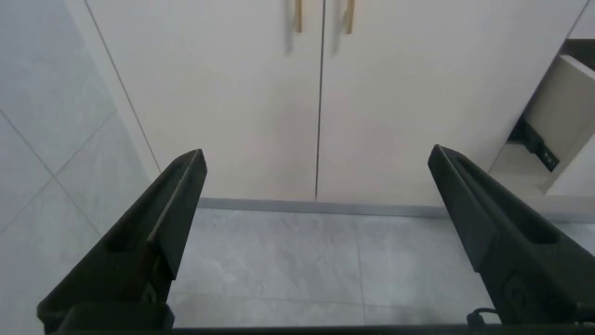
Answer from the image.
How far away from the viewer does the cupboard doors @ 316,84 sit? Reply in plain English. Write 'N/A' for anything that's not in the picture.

Looks like 60.4 centimetres.

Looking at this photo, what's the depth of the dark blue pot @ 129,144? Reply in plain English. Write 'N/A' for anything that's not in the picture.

N/A

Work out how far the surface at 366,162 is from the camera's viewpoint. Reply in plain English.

74.4 centimetres, roughly.

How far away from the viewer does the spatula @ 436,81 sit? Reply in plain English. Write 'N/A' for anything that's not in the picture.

N/A

